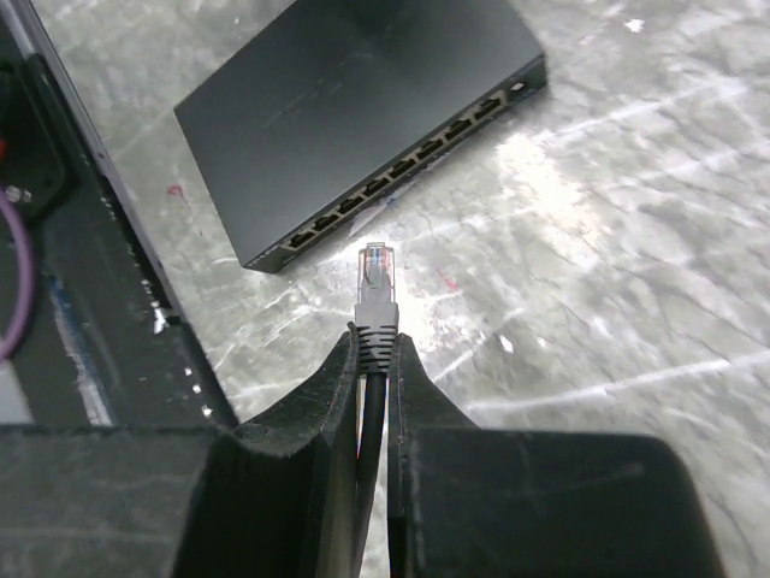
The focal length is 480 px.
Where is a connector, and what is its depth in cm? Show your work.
Position in the image: (375, 307)
Edges: (355, 308), (397, 308)
Size in pixels = 397 − 355 = 42 px
Real size ≈ 1.3 cm
Distance from the camera = focal length × real size / size in pixels = 480 × 1.3 / 42 = 14.9 cm
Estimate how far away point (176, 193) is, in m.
0.274
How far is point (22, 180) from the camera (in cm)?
30.9
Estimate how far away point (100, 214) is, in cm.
29.2
